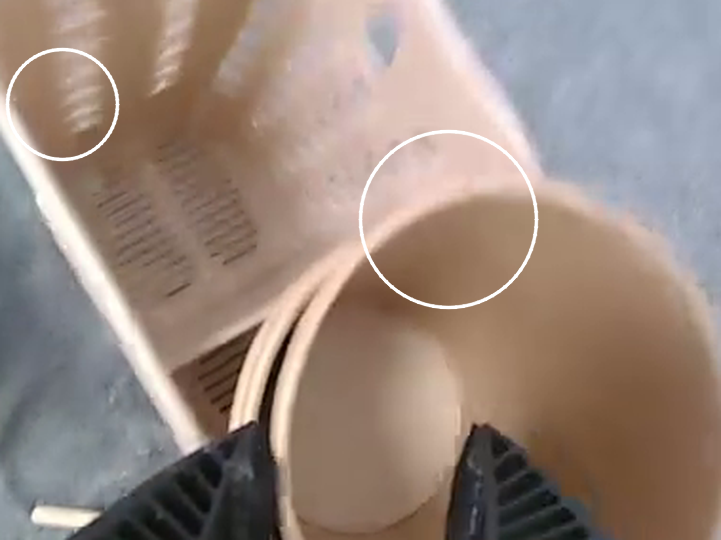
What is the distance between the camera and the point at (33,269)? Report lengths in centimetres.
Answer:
28.2 centimeters
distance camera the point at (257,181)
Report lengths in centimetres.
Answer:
32.7 centimeters
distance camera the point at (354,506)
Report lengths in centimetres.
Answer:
20.0 centimeters
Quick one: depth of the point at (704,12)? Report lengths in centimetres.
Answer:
37.0 centimeters
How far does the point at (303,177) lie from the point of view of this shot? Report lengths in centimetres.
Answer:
31.5 centimeters
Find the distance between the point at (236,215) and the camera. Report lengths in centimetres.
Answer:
32.5 centimeters
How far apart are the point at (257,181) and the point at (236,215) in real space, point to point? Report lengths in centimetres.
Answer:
1.5 centimeters
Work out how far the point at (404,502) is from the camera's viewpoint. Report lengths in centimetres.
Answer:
20.4 centimeters
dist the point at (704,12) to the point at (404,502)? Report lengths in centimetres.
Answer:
26.9 centimeters
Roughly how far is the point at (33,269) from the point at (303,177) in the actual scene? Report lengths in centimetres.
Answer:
9.9 centimeters
